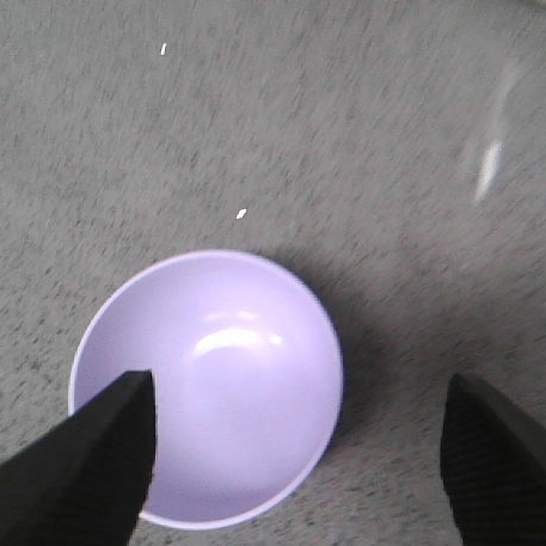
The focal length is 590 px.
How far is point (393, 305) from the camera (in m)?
0.328
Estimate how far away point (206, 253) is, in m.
0.299
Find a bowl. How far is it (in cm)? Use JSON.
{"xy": [237, 341], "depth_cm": 32.3}
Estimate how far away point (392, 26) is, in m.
0.396
